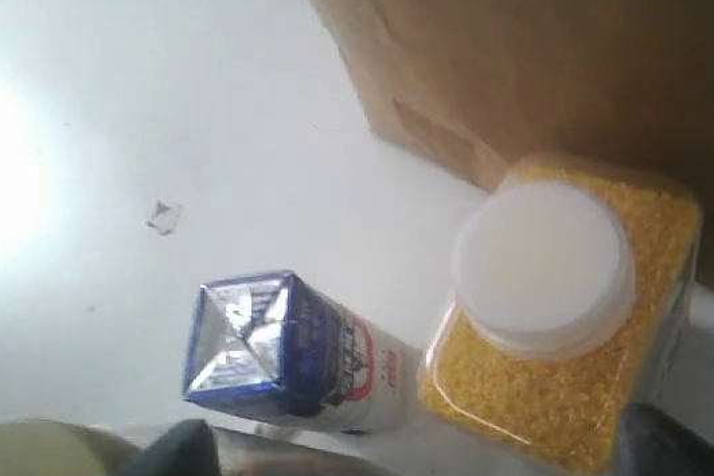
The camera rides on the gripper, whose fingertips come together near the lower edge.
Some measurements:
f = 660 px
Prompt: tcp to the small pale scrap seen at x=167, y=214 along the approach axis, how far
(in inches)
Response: 11.7 in

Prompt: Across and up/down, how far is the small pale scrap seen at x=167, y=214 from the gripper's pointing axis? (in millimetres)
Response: left 142 mm, down 27 mm

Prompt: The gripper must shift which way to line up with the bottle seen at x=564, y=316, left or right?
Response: right

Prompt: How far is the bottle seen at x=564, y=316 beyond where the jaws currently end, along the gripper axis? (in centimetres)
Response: 3.7 cm

